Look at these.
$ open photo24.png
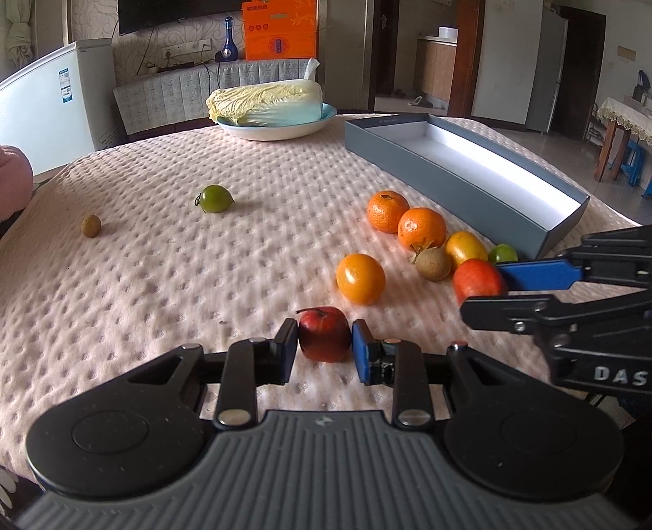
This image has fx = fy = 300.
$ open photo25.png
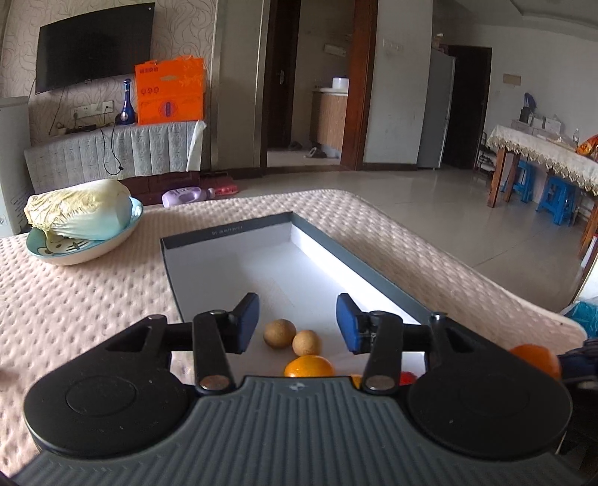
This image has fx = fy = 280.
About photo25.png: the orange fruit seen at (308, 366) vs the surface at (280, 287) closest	the orange fruit seen at (308, 366)
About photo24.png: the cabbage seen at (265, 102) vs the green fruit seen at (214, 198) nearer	the green fruit
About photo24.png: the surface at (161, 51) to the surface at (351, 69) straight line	53.5 inches
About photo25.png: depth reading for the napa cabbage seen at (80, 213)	11.3 inches
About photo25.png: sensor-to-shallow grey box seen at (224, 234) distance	12.6 inches
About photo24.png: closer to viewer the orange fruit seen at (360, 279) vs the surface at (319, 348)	the surface at (319, 348)
